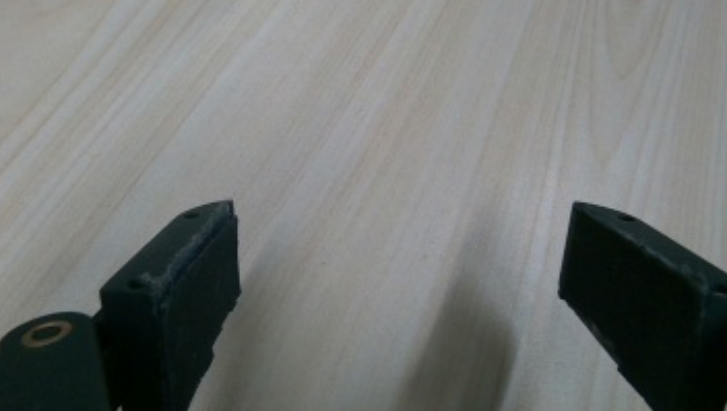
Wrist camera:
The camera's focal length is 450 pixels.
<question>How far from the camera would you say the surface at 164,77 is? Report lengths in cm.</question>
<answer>Around 13.4 centimetres.</answer>
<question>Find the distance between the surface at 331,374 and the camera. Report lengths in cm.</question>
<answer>Around 10.6 centimetres.</answer>
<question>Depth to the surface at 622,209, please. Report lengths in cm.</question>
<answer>Around 13.6 centimetres.</answer>
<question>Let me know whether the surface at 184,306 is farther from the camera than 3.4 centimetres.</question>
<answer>Yes.</answer>
